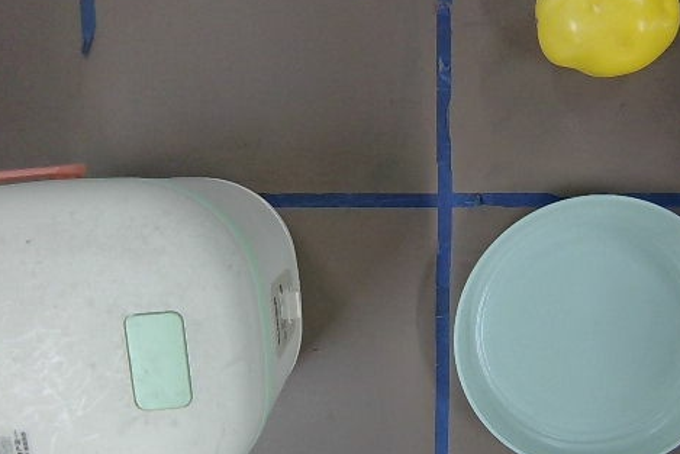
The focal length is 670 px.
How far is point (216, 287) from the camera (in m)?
0.307
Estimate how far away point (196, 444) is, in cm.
31.6
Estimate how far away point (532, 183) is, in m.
0.481
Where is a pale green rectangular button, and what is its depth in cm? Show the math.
Position in the image: (157, 350)
Endpoints: (152, 313), (164, 408)
Size in the image = √((164 − 152)² + (408 − 313)²) = 96 px
True size ≈ 4.5 cm
Depth = focal length × true size ÷ size in the image = 670 × 4.5 ÷ 96 = 31.4 cm
